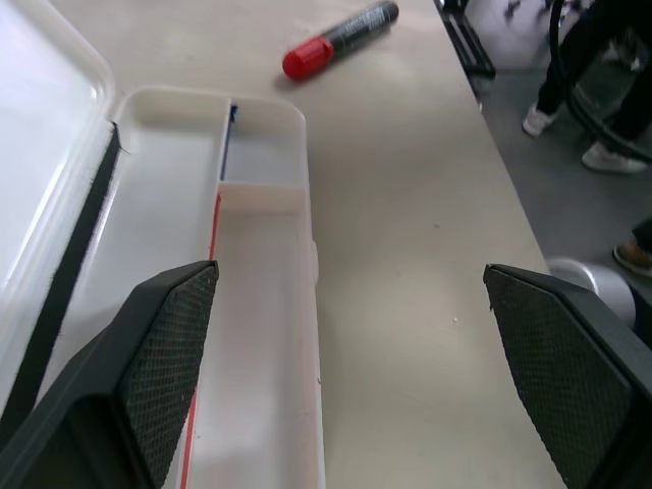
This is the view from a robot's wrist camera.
<question>How far off is the point at (46, 351) from whoever took this picture? In centimetres, please. Digits only.</question>
<answer>12.0</answer>
<question>I need to know: is the point at (103, 236) over 6.3 cm from the camera?</question>
<answer>Yes.</answer>
<question>Which is the closer of the two, the point at (557, 398) or the point at (392, 471)?</question>
<answer>point at (557, 398)</answer>
<question>Estimate how far from the lens the point at (334, 412) is. In centimetres, please. Digits only.</question>
<answer>12.9</answer>
<question>Give the depth of the point at (509, 290) relative to the camera. In centimetres, please. Digits only.</question>
<answer>9.1</answer>
<question>From the point at (557, 398), how far is the point at (103, 236)? In centimetres, please. Digits only.</question>
<answer>14.9</answer>
